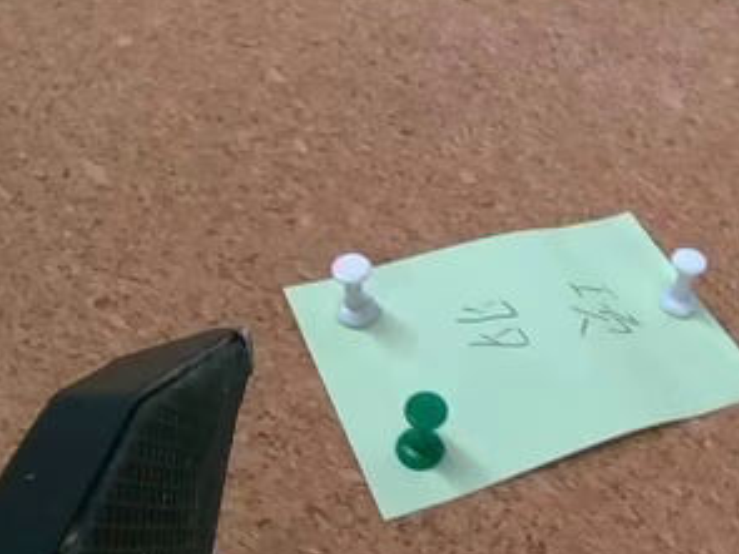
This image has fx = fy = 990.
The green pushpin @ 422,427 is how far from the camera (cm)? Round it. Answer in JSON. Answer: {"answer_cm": 15}
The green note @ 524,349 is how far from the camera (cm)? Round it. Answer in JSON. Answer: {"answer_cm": 18}
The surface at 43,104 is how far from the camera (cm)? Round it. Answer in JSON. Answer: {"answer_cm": 22}
